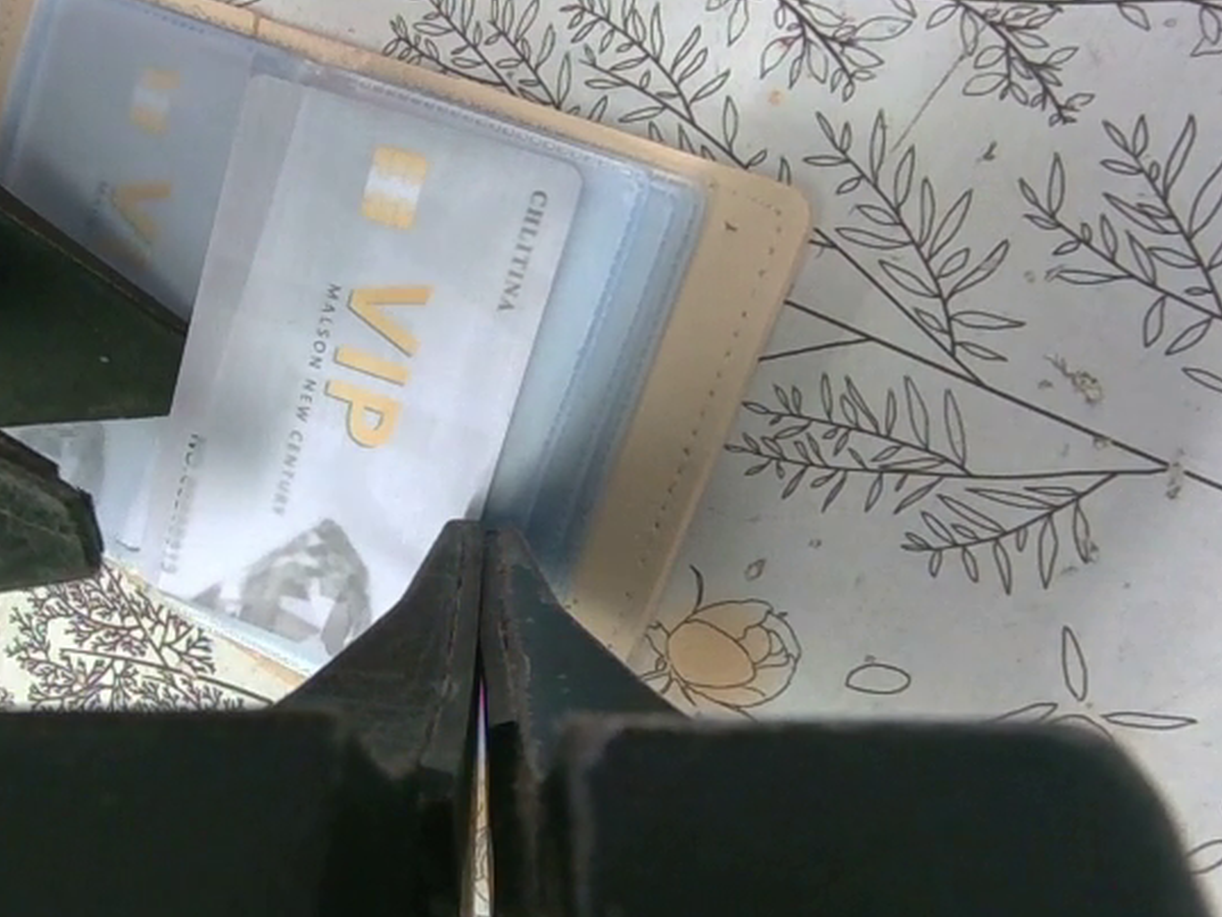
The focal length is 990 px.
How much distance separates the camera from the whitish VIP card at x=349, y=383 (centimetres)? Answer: 15.4
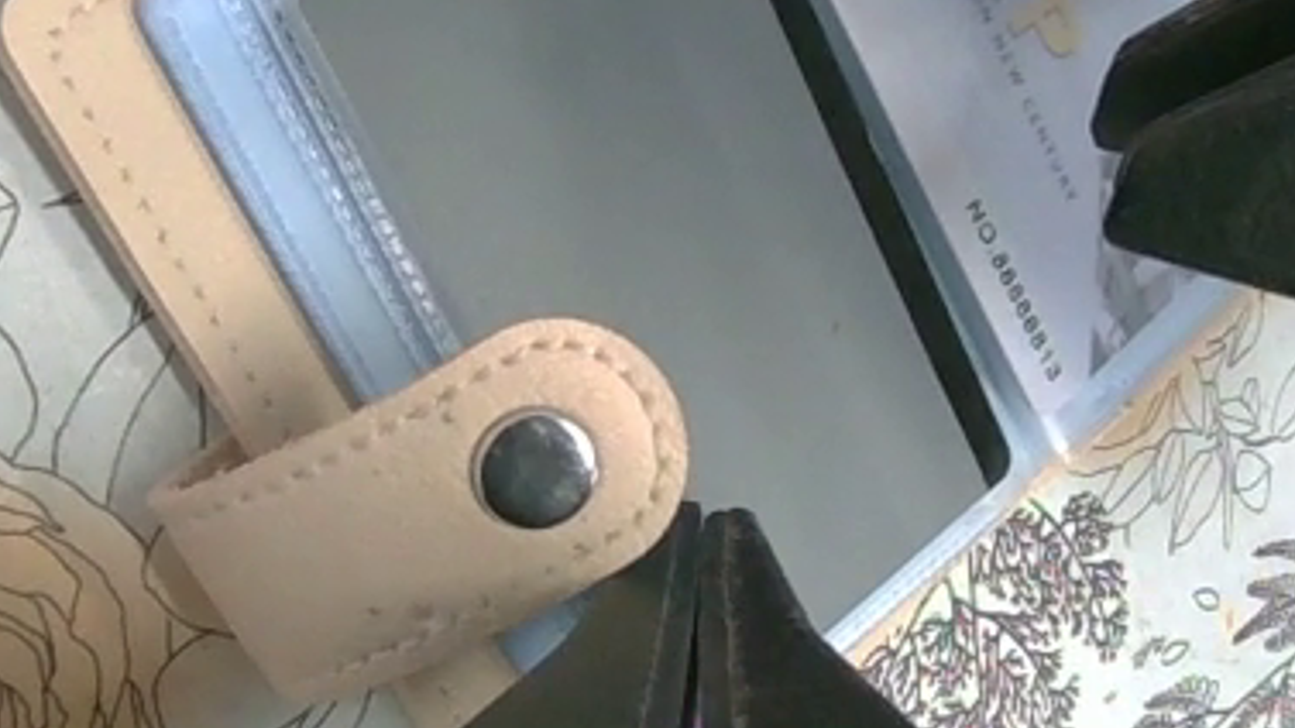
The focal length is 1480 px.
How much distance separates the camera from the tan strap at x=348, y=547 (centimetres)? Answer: 12.1
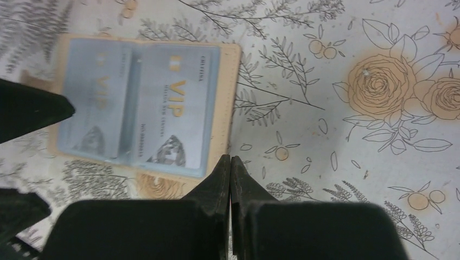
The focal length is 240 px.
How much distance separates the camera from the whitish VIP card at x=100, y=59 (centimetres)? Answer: 18.6
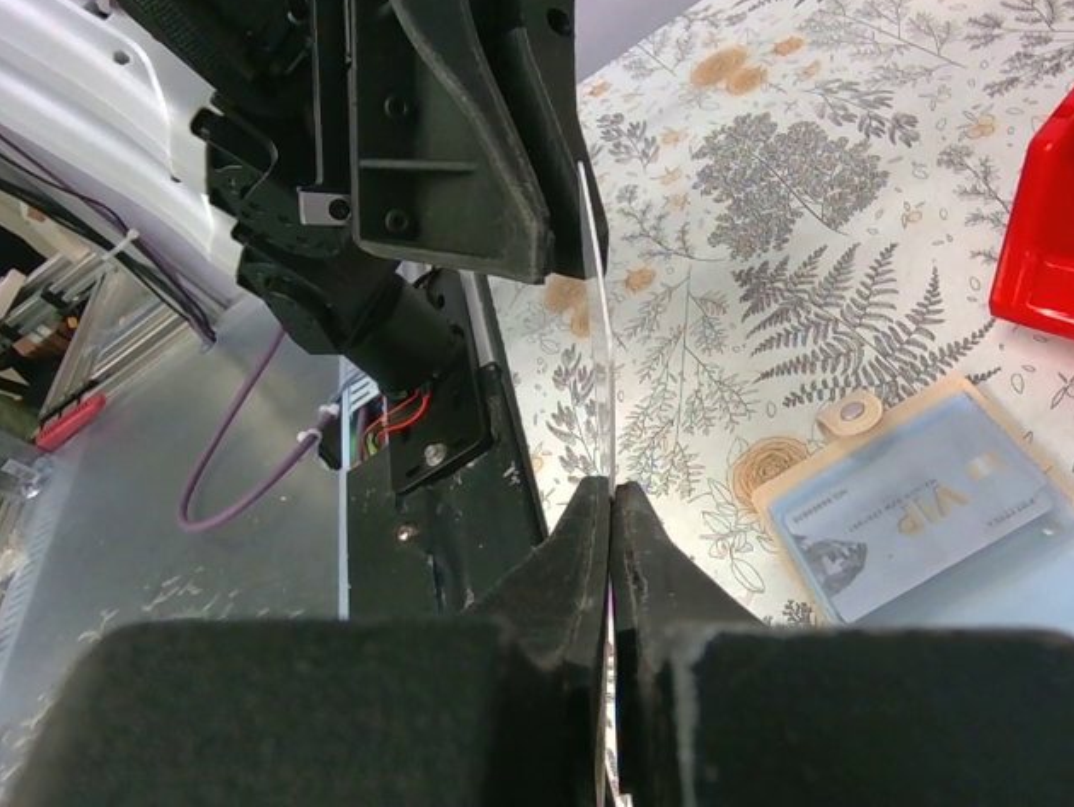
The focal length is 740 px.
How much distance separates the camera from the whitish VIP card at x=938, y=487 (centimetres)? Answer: 28.7
